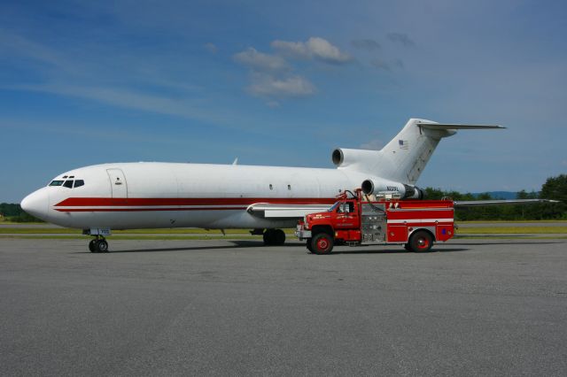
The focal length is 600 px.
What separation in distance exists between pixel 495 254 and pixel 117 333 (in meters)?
15.8

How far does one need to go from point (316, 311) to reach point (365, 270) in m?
6.48

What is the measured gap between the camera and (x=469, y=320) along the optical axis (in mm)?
8148

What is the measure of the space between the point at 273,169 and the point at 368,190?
194 inches

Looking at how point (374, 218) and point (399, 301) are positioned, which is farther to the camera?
point (374, 218)

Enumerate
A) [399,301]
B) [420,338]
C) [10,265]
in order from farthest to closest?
[10,265] > [399,301] > [420,338]

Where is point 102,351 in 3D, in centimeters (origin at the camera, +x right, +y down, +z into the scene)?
(-196, 177, 651)

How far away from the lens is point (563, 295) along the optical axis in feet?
34.5

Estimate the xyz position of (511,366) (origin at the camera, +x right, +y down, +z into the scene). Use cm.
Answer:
(222, 174, 584)

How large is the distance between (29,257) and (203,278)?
1024 centimetres

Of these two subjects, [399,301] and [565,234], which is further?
[565,234]

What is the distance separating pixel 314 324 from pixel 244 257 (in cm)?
1229

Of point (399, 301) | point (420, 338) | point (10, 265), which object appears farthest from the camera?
point (10, 265)

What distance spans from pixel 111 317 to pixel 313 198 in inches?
881

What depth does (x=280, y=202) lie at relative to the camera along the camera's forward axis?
2925 centimetres

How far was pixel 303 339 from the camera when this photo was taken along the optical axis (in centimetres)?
706

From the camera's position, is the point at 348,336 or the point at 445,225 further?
the point at 445,225

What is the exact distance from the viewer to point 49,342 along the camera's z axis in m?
7.00

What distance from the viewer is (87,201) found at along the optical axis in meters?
23.5

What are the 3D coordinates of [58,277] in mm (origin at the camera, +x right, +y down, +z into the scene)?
(-5234, 2075, 14000)

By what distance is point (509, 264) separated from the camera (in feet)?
54.1

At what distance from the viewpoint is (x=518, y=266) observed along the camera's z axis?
51.5 feet

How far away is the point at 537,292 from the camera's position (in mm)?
10844
